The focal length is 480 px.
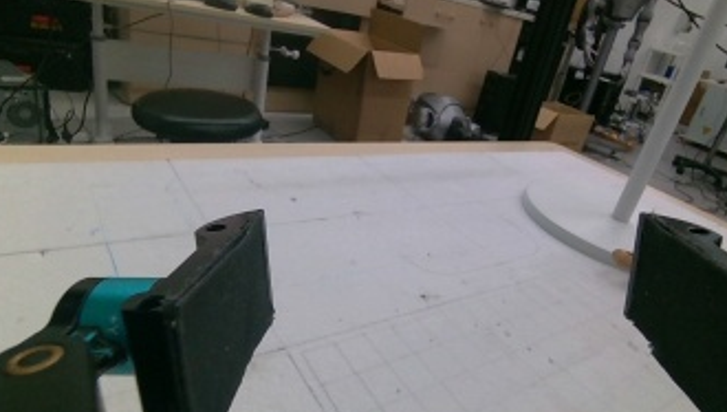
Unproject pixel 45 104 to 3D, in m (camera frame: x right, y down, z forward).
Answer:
(-0.976, -0.312, 1.546)

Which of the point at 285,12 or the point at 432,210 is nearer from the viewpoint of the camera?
the point at 432,210

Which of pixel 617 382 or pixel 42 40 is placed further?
pixel 42 40

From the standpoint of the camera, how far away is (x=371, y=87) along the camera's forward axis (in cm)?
219.9

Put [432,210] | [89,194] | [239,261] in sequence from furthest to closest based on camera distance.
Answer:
[432,210]
[89,194]
[239,261]

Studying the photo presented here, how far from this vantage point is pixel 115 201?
0.362m

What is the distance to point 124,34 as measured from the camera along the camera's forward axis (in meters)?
1.858

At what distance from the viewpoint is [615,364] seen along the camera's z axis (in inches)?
11.27

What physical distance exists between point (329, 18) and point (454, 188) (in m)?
2.345

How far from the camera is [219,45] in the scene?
6.584ft

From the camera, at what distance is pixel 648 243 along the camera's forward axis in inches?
3.54

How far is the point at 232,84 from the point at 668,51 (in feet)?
13.176

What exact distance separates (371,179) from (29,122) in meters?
1.481

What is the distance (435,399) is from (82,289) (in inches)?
7.76

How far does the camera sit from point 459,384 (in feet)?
0.818

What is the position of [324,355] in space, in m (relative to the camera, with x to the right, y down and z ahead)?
(-0.020, 0.080, 0.254)

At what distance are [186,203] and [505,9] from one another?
3.207 m

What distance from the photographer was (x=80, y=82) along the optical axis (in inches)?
93.99

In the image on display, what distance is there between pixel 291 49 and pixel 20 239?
2.317m

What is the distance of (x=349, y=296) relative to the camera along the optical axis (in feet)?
1.002

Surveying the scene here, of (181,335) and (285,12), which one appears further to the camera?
(285,12)

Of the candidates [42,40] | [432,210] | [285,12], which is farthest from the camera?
[42,40]

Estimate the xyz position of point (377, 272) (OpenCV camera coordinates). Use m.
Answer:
(0.011, 0.047, 0.336)
